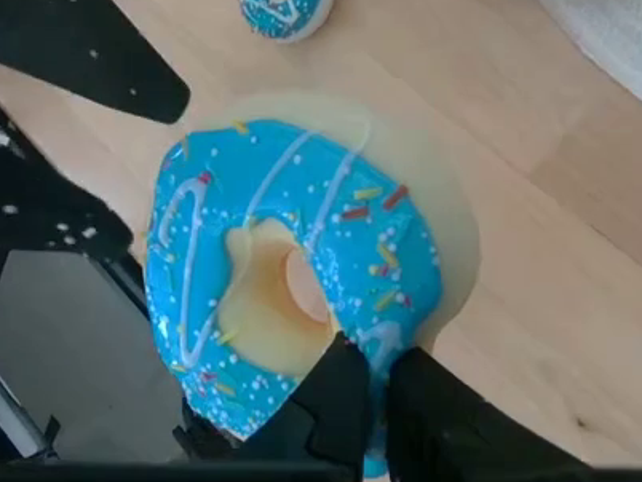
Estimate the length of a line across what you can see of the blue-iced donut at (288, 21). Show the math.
Real size ≈ 4.3 cm
Opposite edges: (241, 8), (329, 8)
Size in the image = 329 - 241 = 88 px
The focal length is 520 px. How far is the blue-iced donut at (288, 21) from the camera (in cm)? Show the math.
Distance from the camera = focal length * real size / size in the image = 520 * 4.3 / 88 = 25.4 cm
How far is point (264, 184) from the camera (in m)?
0.098
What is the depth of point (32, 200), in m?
0.089
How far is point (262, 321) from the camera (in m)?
0.112
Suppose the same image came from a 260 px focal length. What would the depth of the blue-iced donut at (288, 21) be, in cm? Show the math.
Distance from the camera = focal length * real size / size in the image = 260 * 4.3 / 88 = 12.7 cm
